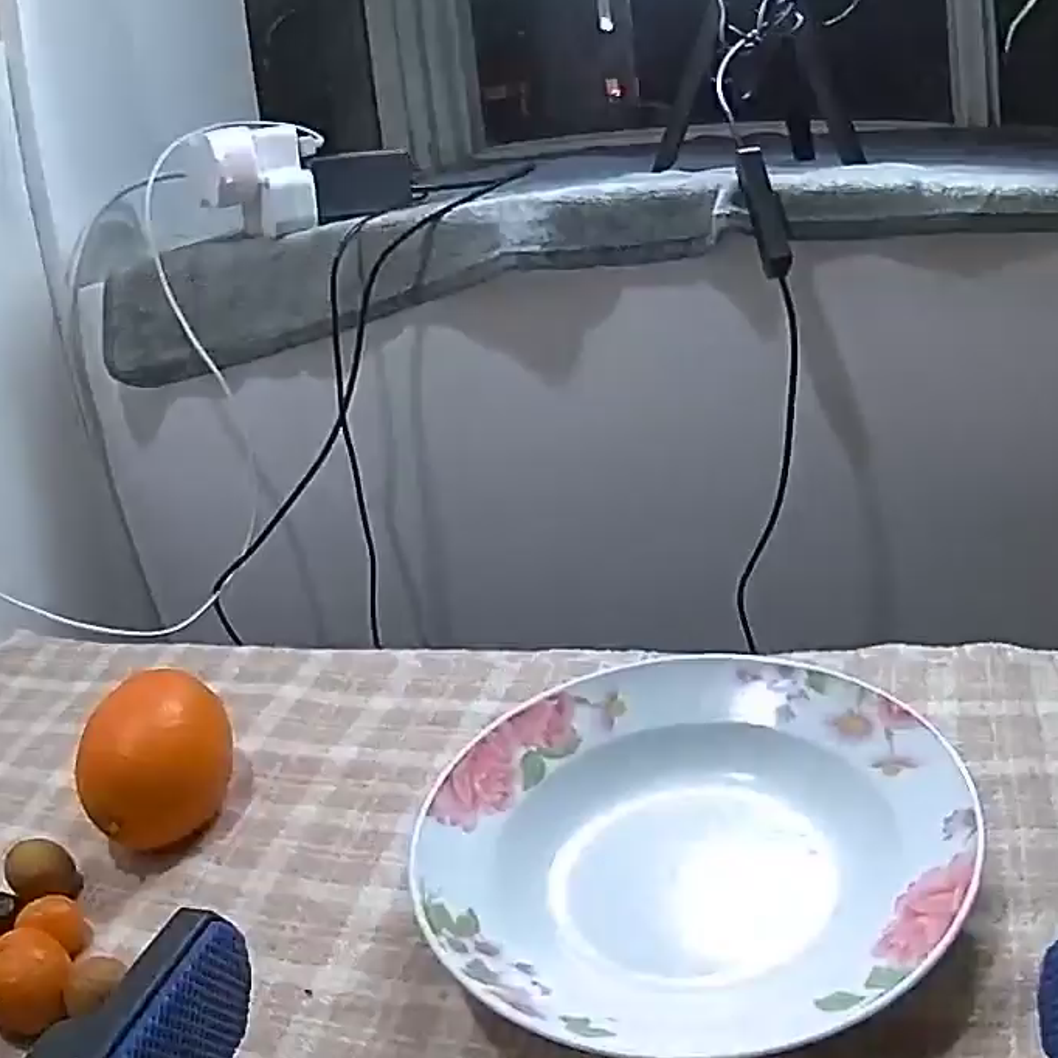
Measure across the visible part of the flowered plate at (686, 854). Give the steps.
Real size ≈ 17.4 cm
Edge pixels: (410, 859), (981, 859)
Size in pixels = 981 - 410 = 571 px
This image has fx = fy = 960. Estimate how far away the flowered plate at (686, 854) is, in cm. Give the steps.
Distance from the camera = focal length * real size / size in pixels = 960 * 17.4 / 571 = 29.3 cm
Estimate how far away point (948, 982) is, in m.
0.263
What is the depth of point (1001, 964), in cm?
26.4
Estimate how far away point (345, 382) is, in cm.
55.7
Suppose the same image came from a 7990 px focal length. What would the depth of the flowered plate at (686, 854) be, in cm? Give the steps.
Distance from the camera = focal length * real size / size in pixels = 7990 * 17.4 / 571 = 243.5 cm
